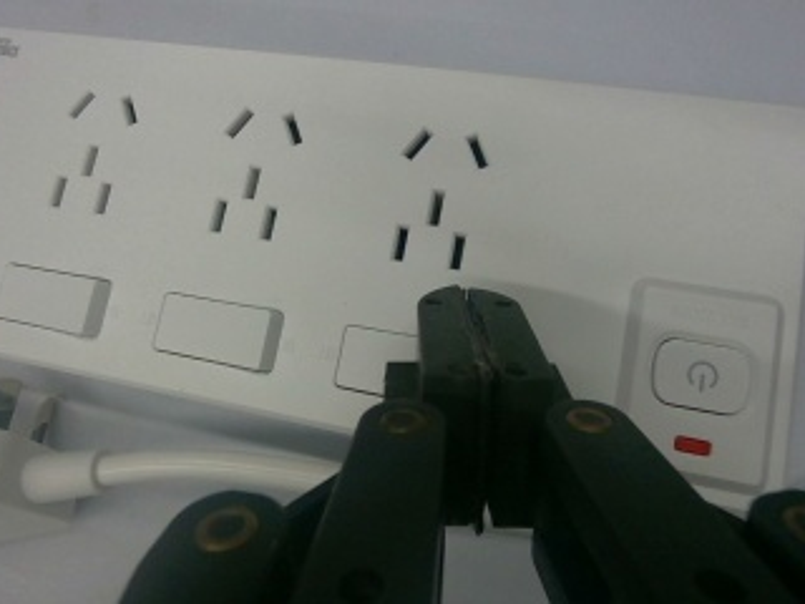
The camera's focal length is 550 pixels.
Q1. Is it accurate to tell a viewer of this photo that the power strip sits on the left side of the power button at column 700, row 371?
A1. Yes.

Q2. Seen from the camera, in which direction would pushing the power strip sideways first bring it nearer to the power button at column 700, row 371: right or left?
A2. Right.

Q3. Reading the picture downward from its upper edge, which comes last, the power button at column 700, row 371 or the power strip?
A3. The power button.

